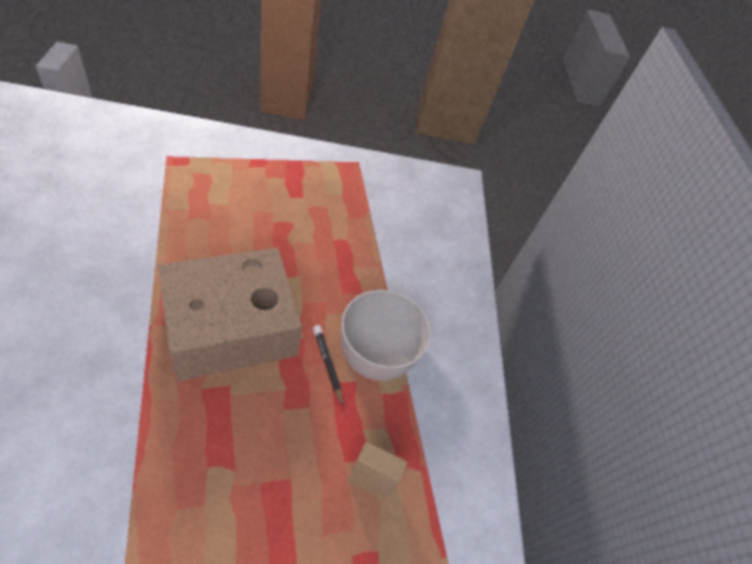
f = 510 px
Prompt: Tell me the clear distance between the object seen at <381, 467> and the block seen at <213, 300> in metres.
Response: 0.15 metres.

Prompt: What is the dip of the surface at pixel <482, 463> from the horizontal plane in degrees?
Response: 0°.

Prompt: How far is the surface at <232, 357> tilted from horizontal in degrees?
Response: 90°.

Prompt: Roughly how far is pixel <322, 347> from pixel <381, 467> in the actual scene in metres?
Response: 0.18 metres.

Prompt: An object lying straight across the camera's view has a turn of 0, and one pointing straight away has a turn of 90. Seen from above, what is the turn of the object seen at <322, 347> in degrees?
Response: 70°.

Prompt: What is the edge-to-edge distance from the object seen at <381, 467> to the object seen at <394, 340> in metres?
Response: 0.10 metres.

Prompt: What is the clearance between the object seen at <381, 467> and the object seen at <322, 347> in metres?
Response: 0.06 metres.

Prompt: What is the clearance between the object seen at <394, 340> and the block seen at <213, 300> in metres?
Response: 0.05 metres.

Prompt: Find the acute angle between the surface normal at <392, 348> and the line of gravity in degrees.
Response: 0°.

